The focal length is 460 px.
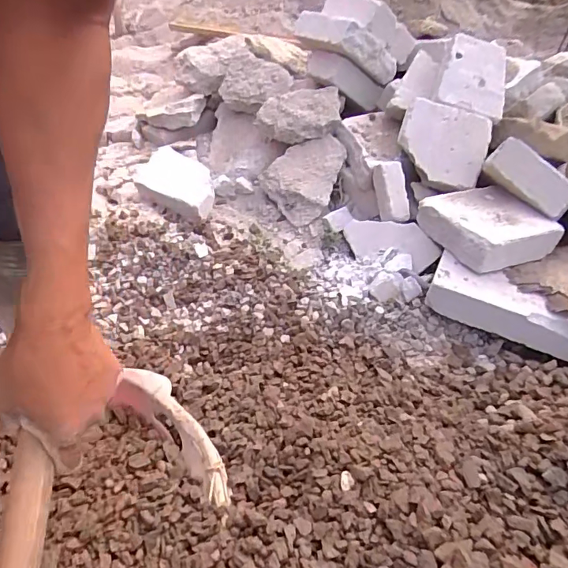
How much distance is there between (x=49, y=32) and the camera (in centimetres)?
32.4

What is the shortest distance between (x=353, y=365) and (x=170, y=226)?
1.789 ft

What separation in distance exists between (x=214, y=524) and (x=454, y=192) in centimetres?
82.4

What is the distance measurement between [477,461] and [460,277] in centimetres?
40.1

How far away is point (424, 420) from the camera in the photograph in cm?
70.7

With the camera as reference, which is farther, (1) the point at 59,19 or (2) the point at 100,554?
(2) the point at 100,554

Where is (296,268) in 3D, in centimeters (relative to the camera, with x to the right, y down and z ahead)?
(2.8, -3.6, 107.1)

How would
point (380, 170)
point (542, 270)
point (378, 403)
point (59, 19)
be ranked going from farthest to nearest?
point (380, 170) → point (542, 270) → point (378, 403) → point (59, 19)

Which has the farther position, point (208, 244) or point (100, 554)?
point (208, 244)

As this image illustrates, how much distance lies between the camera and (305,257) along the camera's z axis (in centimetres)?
109.2

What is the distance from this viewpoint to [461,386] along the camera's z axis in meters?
0.863

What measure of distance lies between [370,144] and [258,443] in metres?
0.768

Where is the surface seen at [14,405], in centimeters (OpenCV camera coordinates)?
(-20.5, 9.3, 35.0)

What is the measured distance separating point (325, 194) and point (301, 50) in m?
0.590

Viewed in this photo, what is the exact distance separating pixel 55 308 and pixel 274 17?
249.4 centimetres

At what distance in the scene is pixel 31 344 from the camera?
34.2cm

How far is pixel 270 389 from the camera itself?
2.584 ft

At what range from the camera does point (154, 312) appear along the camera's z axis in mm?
994

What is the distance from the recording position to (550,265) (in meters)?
0.952

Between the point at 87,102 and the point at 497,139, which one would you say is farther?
the point at 497,139

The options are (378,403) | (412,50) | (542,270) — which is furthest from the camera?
(412,50)

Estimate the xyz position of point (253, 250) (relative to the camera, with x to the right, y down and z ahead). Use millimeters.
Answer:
(-73, -80, 1099)

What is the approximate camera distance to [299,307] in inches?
38.58
